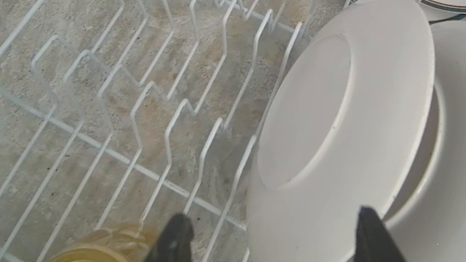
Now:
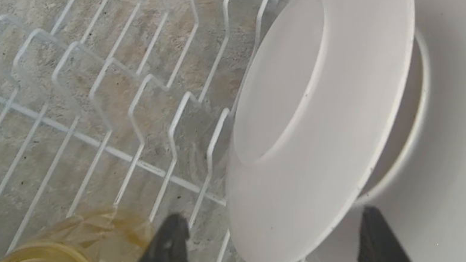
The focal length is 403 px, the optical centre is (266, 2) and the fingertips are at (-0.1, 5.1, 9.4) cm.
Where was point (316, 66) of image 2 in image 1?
[344, 101]
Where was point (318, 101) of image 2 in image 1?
[344, 134]
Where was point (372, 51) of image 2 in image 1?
[396, 93]
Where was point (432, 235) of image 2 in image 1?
out of view
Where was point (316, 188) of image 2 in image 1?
[338, 214]
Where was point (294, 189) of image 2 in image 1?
[321, 213]
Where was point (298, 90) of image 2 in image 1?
[325, 122]
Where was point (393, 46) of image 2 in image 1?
[415, 87]
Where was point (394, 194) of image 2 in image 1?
[409, 225]
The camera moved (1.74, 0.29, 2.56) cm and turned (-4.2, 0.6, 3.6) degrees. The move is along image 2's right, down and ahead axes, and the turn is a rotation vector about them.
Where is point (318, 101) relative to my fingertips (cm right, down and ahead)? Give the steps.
Match in image 1: (344, 134)
Lens distortion: small
Corrected for the turn = (344, 134) rotated by (4.2, -0.6, -3.6) degrees = (345, 97)
Shift in x = 345 - 318 = 27 px
Pixels from centre = 345 - 266 = 79 px
Depth = (focal length * move right - pixels from centre * move ahead) / shift = (403 * 1.74 - 79 * 2.56) / 27 = (701.22 - 202.24) / 27 = 498.98 / 27 = 18.5 cm
Right of the camera ≈ 2.4 cm
Down from the camera ≈ 4.3 cm
Offset = (right, down, depth) - fingertips = (2.4, 4.3, 18.5) - (-0.1, 5.1, 9.4) = (2.5, -0.8, 9.1) cm
Would the fingertips close on that exact spot? no
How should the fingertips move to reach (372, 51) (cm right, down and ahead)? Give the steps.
Match in image 1: (396, 93)
Lens distortion: small
Corrected for the turn = (396, 93) rotated by (4.2, -0.6, -3.6) degrees = (394, 54)
Shift in x = 394 - 372 = 22 px
Pixels from centre = 394 - 266 = 128 px
Depth = (focal length * move right - pixels from centre * move ahead) / shift = (403 * 1.74 - 128 * 2.56) / 22 = (701.22 - 327.68) / 22 = 373.54 / 22 = 17.0 cm
Right of the camera ≈ 4.5 cm
Down from the camera ≈ 1.9 cm
Offset = (right, down, depth) - fingertips = (4.5, 1.9, 17.0) - (-0.1, 5.1, 9.4) = (4.6, -3.2, 7.6) cm
Would the fingertips close on that exact spot? no
